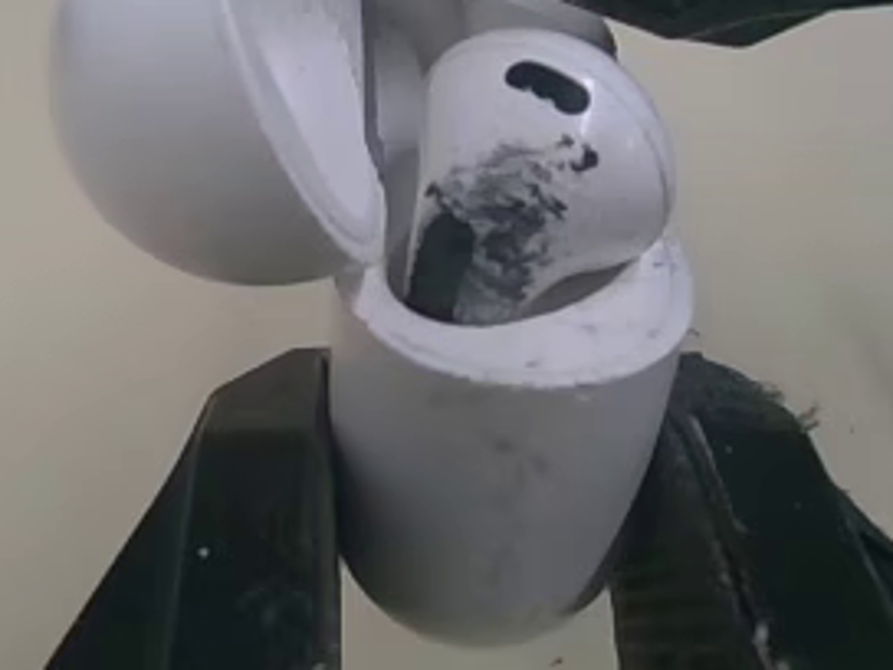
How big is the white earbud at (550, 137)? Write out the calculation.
Actual size ≈ 1.5 cm
Edges: (531, 312), (562, 38)
Apparent size = √((562 - 531)² + (312 - 38)²) = 276 px
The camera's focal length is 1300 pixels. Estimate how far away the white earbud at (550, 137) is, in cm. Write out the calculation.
Distance = focal length × actual size / apparent size = 1300 × 1.5 / 276 = 7.1 cm
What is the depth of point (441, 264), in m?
0.069
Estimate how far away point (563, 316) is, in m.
0.069
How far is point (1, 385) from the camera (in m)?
0.257
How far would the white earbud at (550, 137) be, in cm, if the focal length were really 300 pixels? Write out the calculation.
Distance = focal length × actual size / apparent size = 300 × 1.5 / 276 = 1.6 cm
